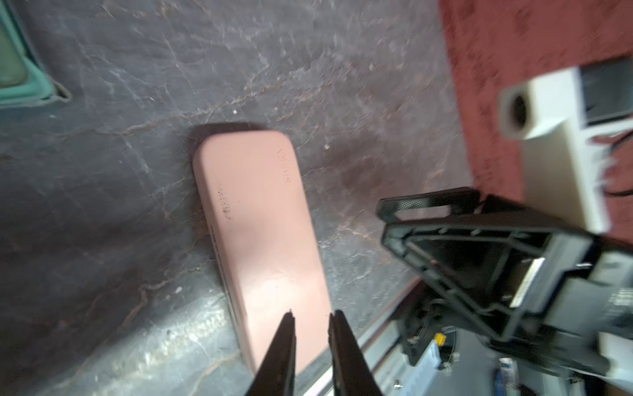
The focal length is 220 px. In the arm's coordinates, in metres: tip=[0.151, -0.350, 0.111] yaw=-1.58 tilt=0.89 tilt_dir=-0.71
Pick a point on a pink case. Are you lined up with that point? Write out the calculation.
Pink case: pixel (247, 174)
Spot straight below the gripper: (253, 292)
Error right in the picture ≈ -0.009 m
Error up in the picture ≈ 0.072 m
Picture right, in the arm's axes = (cos(yaw), sin(yaw)) = (cos(-1.58), sin(-1.58)) = (-0.009, -1.000)
Picture up, in the arm's axes = (-sin(yaw), cos(yaw)) = (1.000, -0.009)
Move = error right * picture right + error up * picture up = -0.009 * (-0.009, -1.000) + 0.072 * (1.000, -0.009) = (0.072, 0.008) m
New position = tip + move = (0.151, -0.350) + (0.072, 0.008) = (0.223, -0.342) m
Distance to move = sqrt(0.072^2 + 0.008^2) = 0.072 m
Lined up (within 0.02 m)? 0.072 >= 0.02, so no
